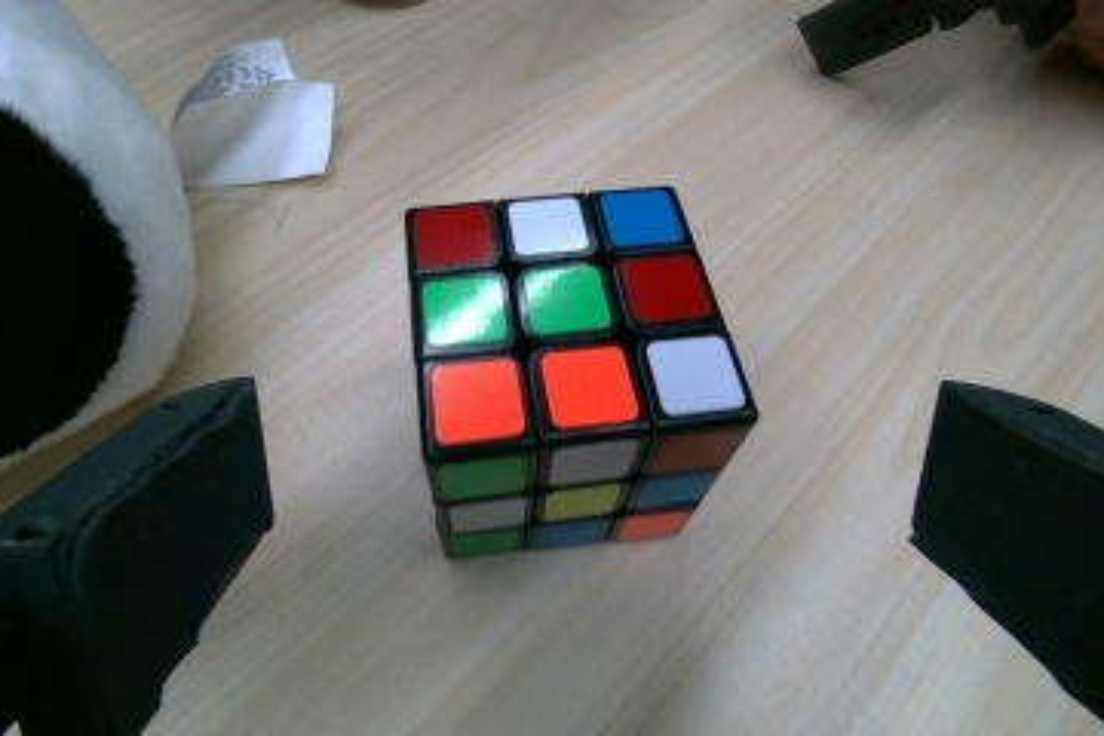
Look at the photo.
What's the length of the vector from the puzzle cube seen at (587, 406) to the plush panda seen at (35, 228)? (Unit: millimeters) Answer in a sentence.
distance from the puzzle cube seen at (587, 406) to the plush panda seen at (35, 228) is roughly 103 mm
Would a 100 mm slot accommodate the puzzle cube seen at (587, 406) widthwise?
yes
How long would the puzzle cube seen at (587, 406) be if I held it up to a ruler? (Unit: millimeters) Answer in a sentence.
Along its longest axis, the puzzle cube seen at (587, 406) measures 76 mm.
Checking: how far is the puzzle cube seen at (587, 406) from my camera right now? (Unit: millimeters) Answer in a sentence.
Along the camera's viewing axis, the puzzle cube seen at (587, 406) is 109 mm out.
